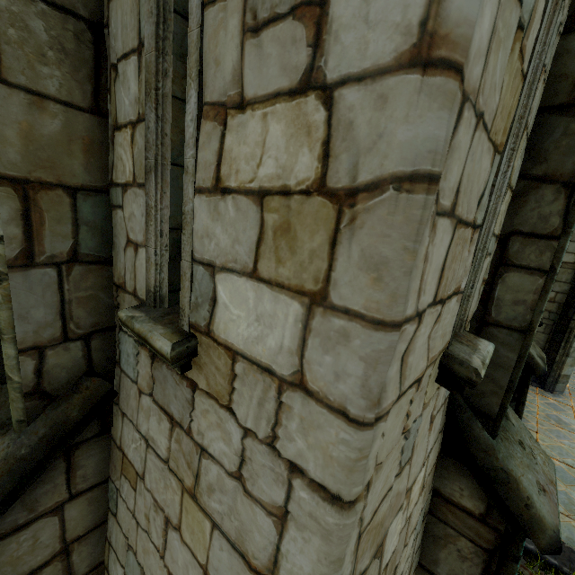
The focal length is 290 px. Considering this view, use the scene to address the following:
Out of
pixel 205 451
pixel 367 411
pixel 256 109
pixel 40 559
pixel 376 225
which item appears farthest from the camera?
pixel 40 559

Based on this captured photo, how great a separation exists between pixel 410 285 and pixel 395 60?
449 millimetres

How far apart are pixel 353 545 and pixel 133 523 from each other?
1.52 metres

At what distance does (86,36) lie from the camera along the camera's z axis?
133 cm

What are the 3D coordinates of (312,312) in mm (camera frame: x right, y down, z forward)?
(65, 65, 758)

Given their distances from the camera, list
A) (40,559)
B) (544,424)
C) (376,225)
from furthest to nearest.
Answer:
(544,424), (40,559), (376,225)

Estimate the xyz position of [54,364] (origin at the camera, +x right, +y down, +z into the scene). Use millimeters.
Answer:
(-1254, 413, 1546)

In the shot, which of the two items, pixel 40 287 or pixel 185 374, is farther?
pixel 40 287

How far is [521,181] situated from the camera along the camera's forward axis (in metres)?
1.68

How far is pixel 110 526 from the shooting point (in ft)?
6.50

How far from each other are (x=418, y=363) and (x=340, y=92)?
79 centimetres

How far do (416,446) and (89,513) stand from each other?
2.14 meters

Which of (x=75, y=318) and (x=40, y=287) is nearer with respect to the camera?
(x=40, y=287)

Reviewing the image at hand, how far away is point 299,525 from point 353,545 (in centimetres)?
18

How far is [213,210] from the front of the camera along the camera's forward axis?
3.22ft

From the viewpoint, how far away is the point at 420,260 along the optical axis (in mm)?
646

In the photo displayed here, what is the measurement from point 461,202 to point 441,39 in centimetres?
40

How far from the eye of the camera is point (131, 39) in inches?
47.6

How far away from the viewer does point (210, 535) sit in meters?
1.19

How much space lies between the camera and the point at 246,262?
0.90 m

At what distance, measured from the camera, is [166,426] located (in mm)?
1404

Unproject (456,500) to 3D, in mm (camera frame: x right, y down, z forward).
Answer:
(1229, 1548, 2086)
